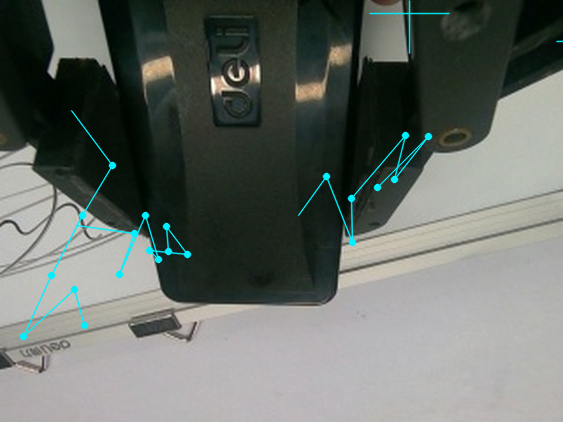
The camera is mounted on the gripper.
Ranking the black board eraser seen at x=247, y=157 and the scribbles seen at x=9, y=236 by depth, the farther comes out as the scribbles.
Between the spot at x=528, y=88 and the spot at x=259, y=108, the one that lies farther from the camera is the spot at x=528, y=88.
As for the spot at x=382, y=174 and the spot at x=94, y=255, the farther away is the spot at x=94, y=255.
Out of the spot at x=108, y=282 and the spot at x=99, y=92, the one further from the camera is the spot at x=108, y=282.
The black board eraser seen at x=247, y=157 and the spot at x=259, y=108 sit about 1.1 cm from each other.
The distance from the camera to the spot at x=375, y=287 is 15.2 cm.
